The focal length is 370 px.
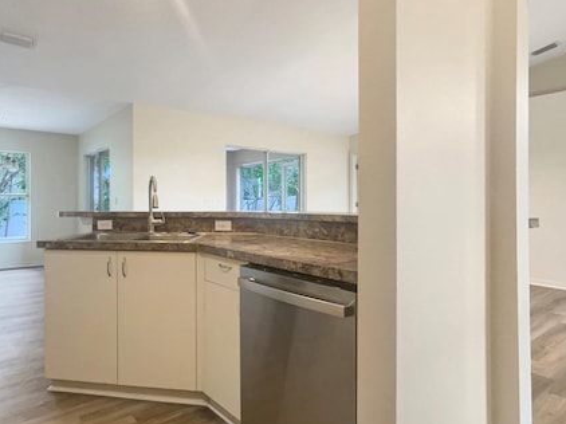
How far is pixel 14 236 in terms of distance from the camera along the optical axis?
6.31 meters

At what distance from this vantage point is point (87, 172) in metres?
6.76

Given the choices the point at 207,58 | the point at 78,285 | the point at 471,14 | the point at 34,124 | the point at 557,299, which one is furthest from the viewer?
the point at 34,124

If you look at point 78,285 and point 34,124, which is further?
point 34,124

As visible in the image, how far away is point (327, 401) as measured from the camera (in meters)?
1.18

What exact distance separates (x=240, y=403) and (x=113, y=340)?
0.84m

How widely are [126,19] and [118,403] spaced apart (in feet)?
9.46

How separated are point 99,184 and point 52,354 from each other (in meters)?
5.08

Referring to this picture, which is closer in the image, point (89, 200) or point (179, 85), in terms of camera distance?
point (179, 85)

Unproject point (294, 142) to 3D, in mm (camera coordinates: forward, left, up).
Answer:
(6860, -153, 1199)

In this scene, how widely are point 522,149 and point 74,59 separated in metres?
3.80

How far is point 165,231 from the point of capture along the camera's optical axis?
2732 mm

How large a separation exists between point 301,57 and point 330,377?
366cm

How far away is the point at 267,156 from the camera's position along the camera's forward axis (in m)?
6.59

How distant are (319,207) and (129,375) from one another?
5.58 m

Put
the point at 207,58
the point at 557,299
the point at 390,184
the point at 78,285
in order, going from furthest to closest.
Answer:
the point at 557,299, the point at 207,58, the point at 78,285, the point at 390,184

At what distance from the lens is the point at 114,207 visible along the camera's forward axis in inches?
207

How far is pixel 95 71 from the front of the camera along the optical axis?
12.7ft

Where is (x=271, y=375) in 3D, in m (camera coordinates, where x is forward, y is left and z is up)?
(1.40, 0.05, -0.64)

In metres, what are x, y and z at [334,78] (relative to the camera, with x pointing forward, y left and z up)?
(4.88, -0.59, 1.61)

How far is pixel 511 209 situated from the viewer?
1.40 metres

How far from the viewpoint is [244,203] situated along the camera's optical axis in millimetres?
6714

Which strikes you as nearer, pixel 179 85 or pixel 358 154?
pixel 358 154
